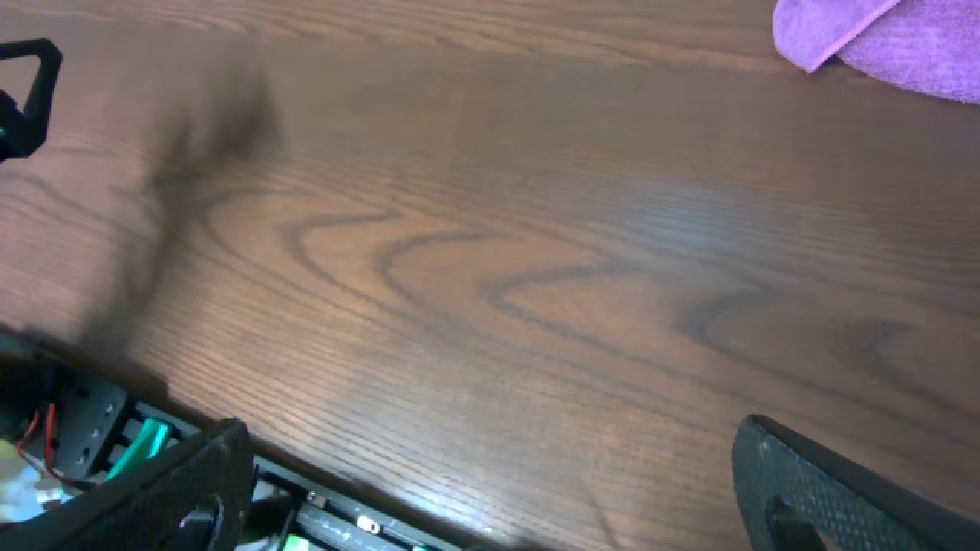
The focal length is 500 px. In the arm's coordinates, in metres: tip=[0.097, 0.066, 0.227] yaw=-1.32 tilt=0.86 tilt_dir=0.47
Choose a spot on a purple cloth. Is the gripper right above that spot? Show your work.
Purple cloth: at (907, 40)
Spot straight below the gripper: (581, 476)
Gap right in the picture ~ 0.237 m
Gap up in the picture ~ 0.272 m
Picture right, in the arm's axes = (cos(yaw), sin(yaw)) = (cos(-1.32), sin(-1.32)) = (0.248, -0.969)
Picture up, in the arm's axes = (-sin(yaw), cos(yaw)) = (0.969, 0.248)
Move = gap right * picture right + gap up * picture up = 0.237 * (0.248, -0.969) + 0.272 * (0.969, 0.248) = (0.322, -0.162) m
New position = tip + move = (0.097, 0.066) + (0.322, -0.162) = (0.419, -0.096) m
Distance to move = sqrt(0.322**2 + (-0.162)**2) = 0.360 m
Lined up (within 0.02 m)? 0.360 >= 0.02, so no
